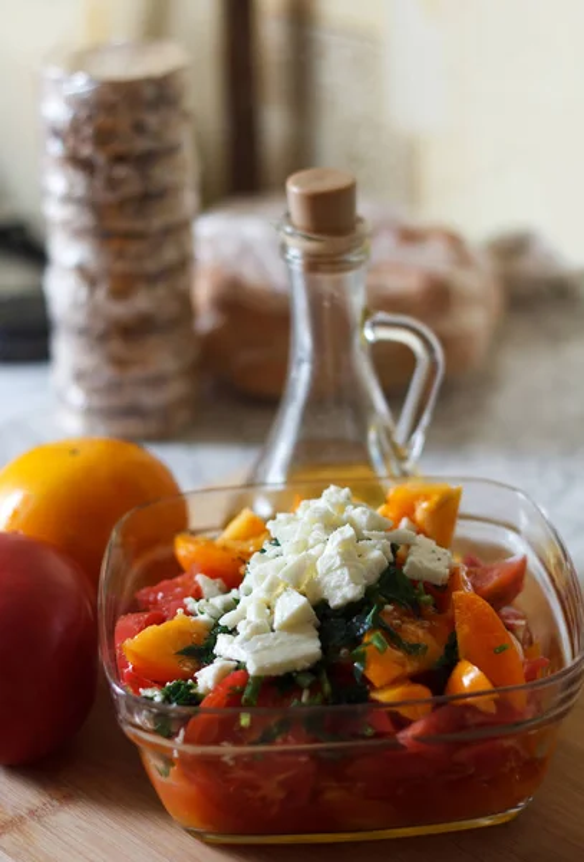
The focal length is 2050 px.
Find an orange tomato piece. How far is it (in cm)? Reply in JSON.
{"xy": [488, 644], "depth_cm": 69.4}
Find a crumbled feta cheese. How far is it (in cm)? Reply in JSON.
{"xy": [303, 581], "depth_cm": 70.5}
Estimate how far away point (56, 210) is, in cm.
102.9
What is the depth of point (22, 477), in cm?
84.2
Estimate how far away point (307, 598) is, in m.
0.70
